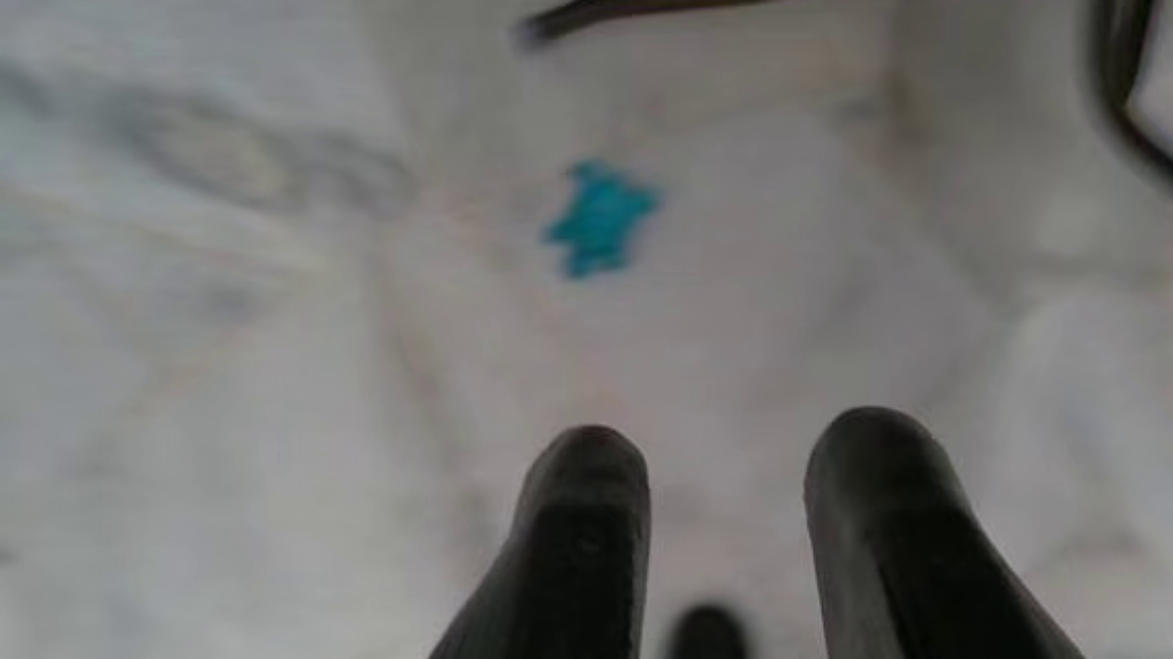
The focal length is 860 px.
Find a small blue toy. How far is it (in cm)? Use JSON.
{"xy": [597, 227], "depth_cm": 67.5}
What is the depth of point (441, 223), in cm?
67.2
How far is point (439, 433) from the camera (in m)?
0.649
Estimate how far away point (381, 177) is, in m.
0.684
